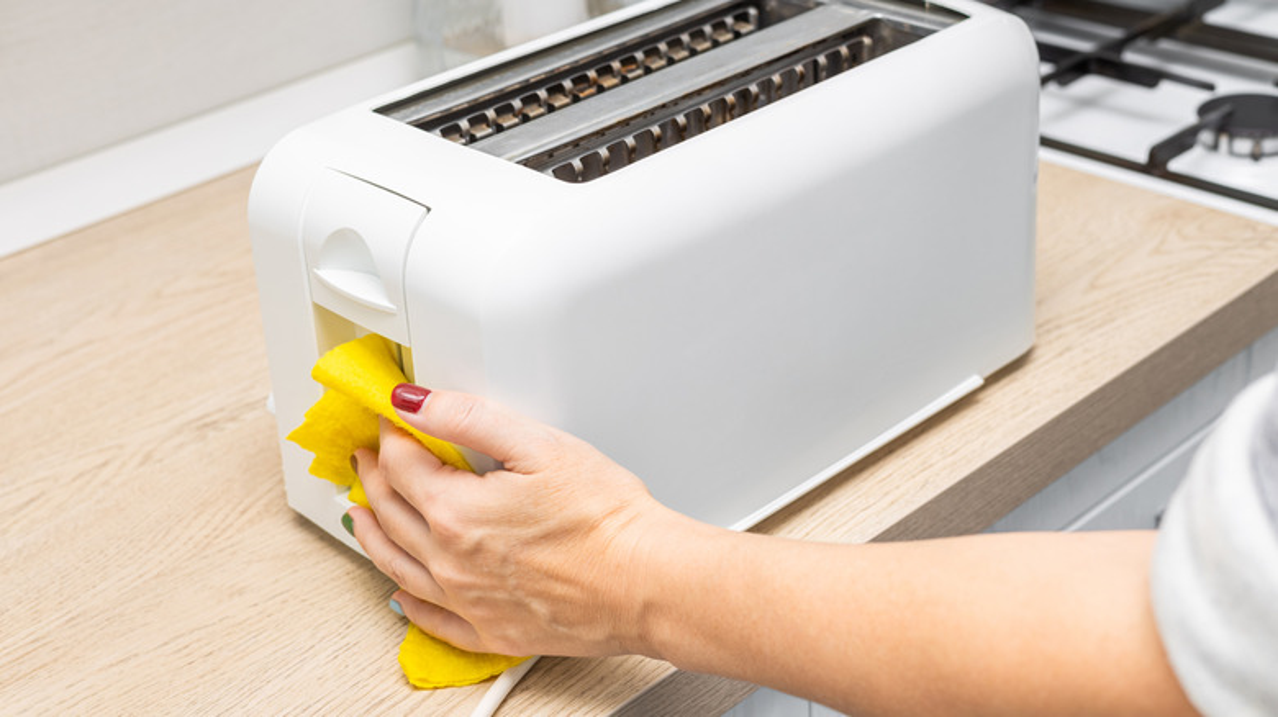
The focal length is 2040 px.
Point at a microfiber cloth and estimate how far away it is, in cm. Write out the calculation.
Location: (331, 462)
Edges: (335, 351), (456, 685)
Size in the image = √((456 − 335)² + (685 − 351)²) = 355 px
Real size ≈ 14.6 cm
Depth = focal length × real size / size in the image = 2040 × 14.6 / 355 = 83.9 cm
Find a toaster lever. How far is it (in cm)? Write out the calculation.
Location: (358, 287)
Edges: (317, 269), (394, 305)
Size in the image = √((394 − 317)² + (305 − 269)²) = 85 px
Real size ≈ 3.4 cm
Depth = focal length × real size / size in the image = 2040 × 3.4 / 85 = 81.6 cm
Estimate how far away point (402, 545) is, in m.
0.837
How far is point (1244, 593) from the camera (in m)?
0.609
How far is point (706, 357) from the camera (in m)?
0.842
